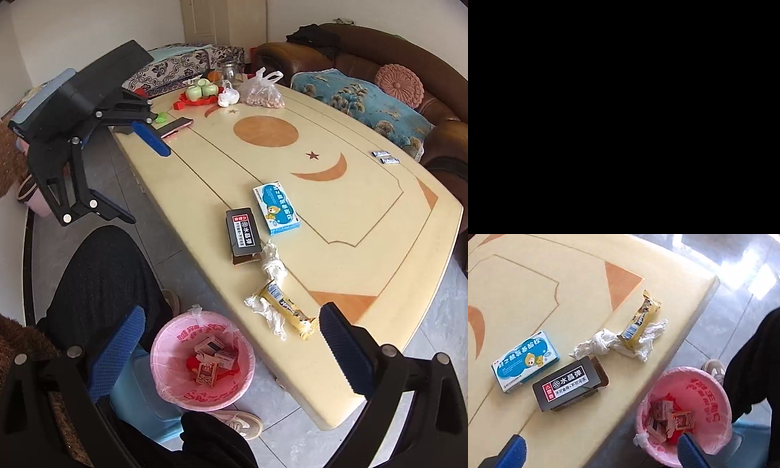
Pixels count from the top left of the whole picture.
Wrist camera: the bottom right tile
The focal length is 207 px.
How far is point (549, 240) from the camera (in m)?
0.427
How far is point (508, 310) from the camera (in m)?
0.384
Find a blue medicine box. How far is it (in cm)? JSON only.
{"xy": [526, 362], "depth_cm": 32.5}
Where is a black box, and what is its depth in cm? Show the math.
Location: (570, 384)
Opposite edges: (537, 400), (602, 367)
Apparent size = sqrt((602 - 537)^2 + (400 - 367)^2) = 73 px
Physical size: about 11.2 cm
Depth = focal length * physical size / apparent size = 207 * 11.2 / 73 = 31.8 cm
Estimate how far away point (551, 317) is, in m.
0.365
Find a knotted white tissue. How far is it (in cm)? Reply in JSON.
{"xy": [595, 345], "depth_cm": 30.9}
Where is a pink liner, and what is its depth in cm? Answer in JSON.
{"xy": [711, 397], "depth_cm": 53.9}
